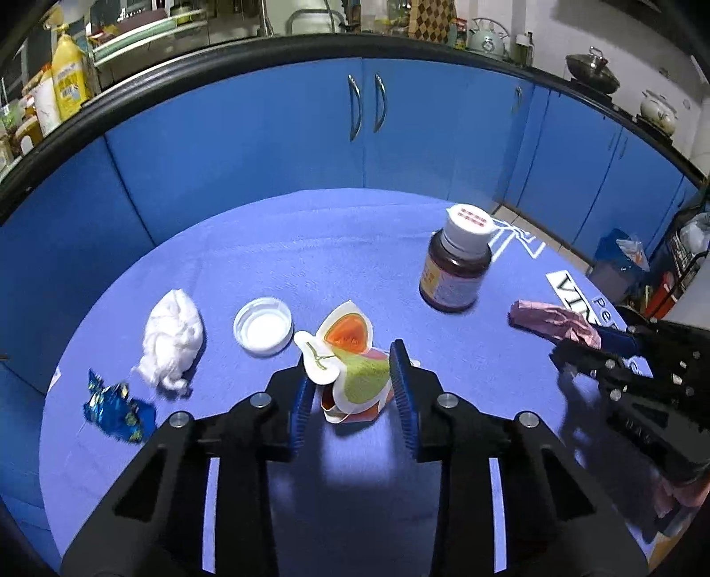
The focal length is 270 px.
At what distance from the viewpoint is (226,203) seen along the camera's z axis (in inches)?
13.01

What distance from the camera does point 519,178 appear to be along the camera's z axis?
114.8 cm

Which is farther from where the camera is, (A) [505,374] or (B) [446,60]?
(B) [446,60]

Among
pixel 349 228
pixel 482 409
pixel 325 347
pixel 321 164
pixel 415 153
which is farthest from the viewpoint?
pixel 415 153

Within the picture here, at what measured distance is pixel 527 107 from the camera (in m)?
0.839

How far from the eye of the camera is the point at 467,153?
69.1 cm

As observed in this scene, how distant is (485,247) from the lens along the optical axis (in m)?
0.151

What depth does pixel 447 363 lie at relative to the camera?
0.164 meters

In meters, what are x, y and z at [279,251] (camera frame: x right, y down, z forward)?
(-0.065, -0.029, 0.233)

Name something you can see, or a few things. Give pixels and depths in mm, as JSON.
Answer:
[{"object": "crumpled printed carton", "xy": [351, 377], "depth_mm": 104}, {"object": "tabletop", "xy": [311, 248], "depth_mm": 236}]

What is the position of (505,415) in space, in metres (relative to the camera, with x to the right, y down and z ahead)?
(0.095, 0.082, 0.137)

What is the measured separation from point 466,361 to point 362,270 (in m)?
0.106

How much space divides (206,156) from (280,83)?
13.2 centimetres

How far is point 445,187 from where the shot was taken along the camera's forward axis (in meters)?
0.725

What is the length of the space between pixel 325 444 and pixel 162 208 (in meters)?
0.315

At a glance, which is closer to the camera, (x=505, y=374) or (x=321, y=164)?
(x=505, y=374)

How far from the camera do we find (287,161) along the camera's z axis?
0.357 meters

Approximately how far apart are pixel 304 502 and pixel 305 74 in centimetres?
43.4
